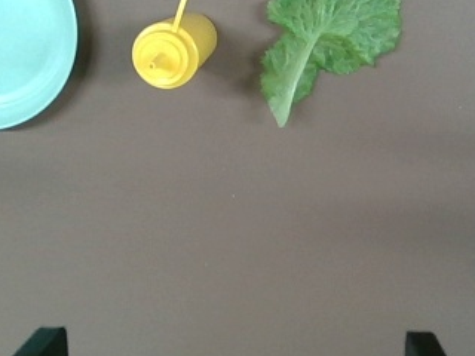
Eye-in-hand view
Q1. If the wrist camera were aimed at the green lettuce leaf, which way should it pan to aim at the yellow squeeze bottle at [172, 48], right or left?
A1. Left.

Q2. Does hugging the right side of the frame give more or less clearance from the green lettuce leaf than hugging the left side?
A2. Less.

